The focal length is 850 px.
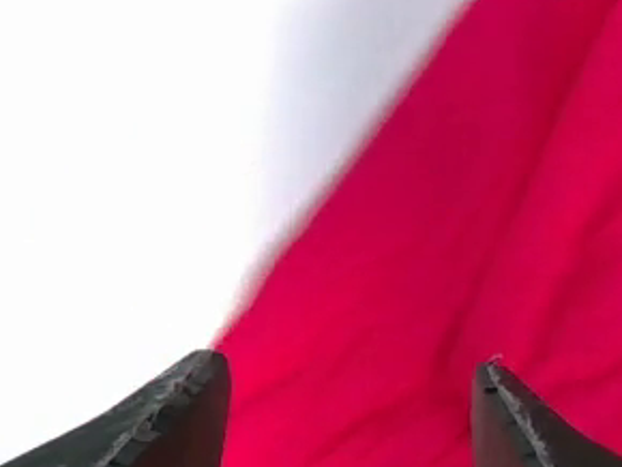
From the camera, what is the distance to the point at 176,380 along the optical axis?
0.427ft

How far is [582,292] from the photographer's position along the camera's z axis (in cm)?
30.3

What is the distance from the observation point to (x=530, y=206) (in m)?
0.301

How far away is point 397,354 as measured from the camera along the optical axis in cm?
30.2

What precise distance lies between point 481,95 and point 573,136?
0.118ft

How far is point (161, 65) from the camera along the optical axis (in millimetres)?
299

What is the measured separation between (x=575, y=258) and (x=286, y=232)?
106 mm

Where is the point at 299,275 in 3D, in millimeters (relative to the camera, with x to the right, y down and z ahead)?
(-4, 15, 302)

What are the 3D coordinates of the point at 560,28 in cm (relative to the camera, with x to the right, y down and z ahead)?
(9.0, -7.3, 30.0)

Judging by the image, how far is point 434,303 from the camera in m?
0.301

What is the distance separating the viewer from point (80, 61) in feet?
0.974

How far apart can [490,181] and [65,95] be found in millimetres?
151

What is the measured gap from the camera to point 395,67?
0.306 m

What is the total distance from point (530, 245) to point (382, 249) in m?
0.054

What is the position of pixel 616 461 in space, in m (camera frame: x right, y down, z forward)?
(0.035, 0.026, 0.093)

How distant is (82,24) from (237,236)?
89 millimetres

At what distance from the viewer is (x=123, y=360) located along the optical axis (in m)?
0.303

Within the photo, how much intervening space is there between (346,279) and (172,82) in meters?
0.091
